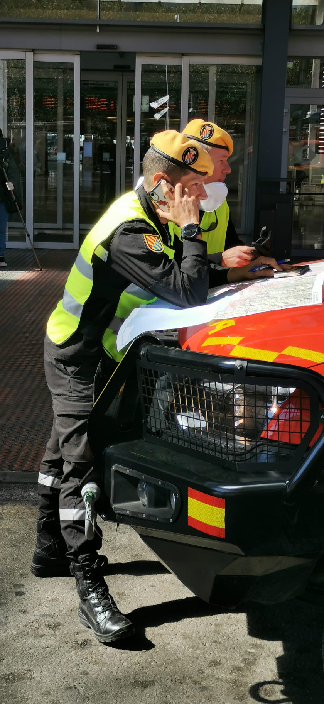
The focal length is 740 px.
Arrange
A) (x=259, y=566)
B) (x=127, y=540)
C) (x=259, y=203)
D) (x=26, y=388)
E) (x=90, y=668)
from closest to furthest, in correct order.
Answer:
(x=259, y=566) → (x=90, y=668) → (x=127, y=540) → (x=26, y=388) → (x=259, y=203)

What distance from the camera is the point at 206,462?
230 centimetres

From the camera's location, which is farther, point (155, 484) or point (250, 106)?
point (250, 106)

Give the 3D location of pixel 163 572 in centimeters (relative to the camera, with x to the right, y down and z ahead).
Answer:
(1, 102, 341)

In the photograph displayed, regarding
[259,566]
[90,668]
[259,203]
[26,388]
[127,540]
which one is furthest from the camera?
[259,203]

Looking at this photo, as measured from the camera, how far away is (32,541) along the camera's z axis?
12.0ft

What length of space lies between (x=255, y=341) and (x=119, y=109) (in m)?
15.7

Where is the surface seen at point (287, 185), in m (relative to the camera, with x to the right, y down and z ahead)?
(2.32, -3.09, 13.66)

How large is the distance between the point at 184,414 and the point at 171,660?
3.29 ft

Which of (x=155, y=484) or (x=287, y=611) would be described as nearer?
(x=155, y=484)

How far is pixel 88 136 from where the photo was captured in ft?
58.1

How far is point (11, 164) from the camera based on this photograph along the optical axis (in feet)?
36.9

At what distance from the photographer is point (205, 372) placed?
87.0 inches

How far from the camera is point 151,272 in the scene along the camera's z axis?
8.43ft

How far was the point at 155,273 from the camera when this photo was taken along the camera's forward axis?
8.43ft

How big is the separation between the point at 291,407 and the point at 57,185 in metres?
12.7

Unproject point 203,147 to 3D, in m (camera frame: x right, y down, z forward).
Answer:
(0.21, -1.05, 3.78)

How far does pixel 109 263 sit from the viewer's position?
8.76ft

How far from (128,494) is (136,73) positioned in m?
11.6

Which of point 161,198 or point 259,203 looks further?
point 259,203

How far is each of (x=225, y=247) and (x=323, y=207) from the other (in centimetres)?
1060

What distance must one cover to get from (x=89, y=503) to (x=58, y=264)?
9.89 metres

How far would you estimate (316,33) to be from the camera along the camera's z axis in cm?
1246
